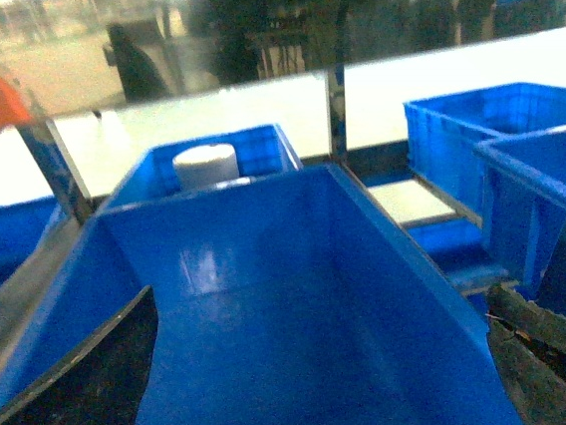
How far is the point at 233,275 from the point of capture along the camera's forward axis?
622 mm

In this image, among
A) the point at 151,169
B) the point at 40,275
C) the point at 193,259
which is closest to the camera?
the point at 193,259

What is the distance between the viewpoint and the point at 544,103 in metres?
0.94

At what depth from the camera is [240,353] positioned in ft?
1.69

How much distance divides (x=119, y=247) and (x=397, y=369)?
403 millimetres

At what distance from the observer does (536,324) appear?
0.264 ft

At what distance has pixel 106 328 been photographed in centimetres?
8.2

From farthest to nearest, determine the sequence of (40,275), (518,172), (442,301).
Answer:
(40,275), (518,172), (442,301)

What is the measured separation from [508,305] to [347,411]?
381 millimetres

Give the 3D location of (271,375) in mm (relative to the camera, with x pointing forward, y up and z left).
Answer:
(477, -196, 13)

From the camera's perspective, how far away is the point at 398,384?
1.415ft

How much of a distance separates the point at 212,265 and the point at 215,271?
1.1 centimetres

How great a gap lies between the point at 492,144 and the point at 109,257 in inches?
22.02

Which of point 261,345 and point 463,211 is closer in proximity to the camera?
point 261,345

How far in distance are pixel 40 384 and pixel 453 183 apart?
0.85 metres

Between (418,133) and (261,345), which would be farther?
(418,133)

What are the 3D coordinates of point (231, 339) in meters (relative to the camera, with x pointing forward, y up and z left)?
(0.539, -0.172, 0.069)

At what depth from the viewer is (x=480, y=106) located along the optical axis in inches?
40.08

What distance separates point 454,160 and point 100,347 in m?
0.82

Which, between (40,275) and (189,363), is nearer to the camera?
(189,363)

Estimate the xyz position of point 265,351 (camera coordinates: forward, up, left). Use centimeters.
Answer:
(51.2, -17.9, 2.2)

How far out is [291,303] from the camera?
579 mm

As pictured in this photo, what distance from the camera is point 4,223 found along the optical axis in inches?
42.23
